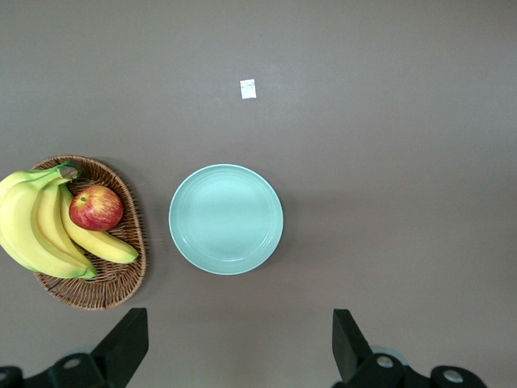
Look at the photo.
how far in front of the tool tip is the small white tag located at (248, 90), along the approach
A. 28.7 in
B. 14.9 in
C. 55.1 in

B

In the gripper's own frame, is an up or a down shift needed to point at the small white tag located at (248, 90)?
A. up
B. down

A

